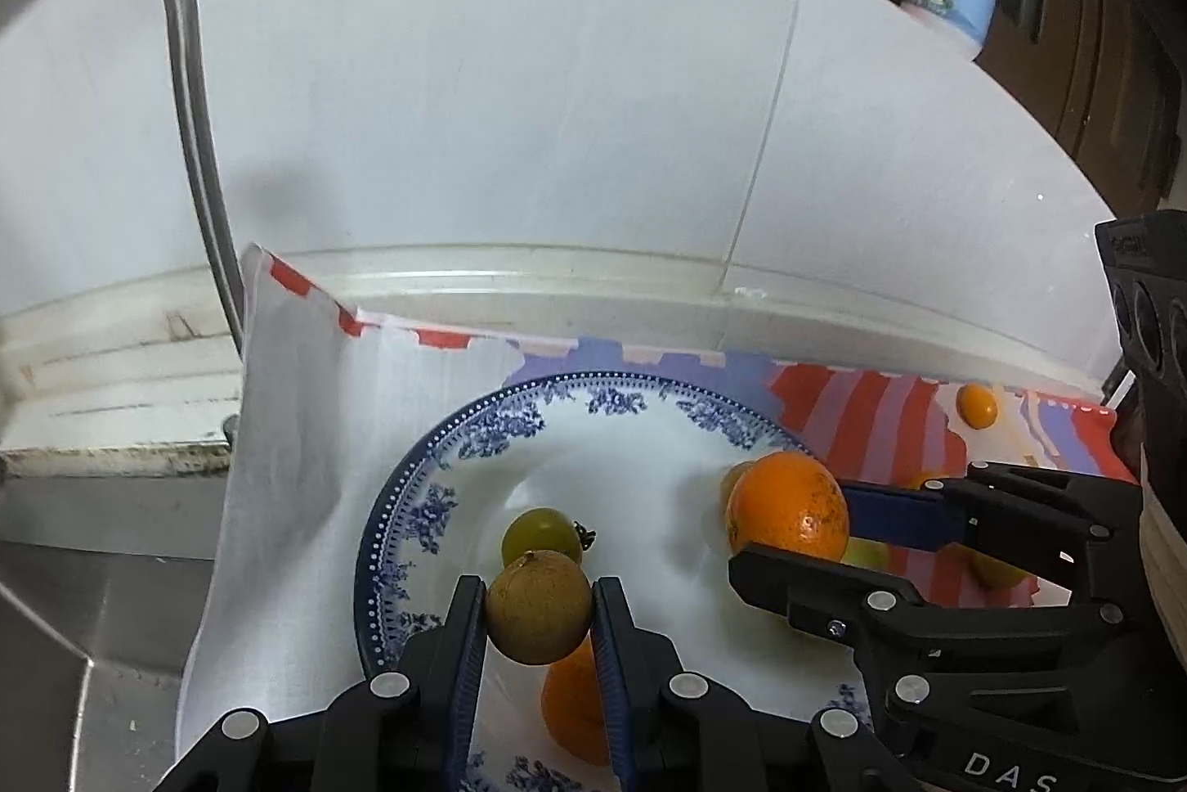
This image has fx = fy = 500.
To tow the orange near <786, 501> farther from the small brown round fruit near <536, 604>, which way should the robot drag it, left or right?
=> right
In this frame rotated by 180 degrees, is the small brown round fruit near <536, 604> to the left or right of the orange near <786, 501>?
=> right
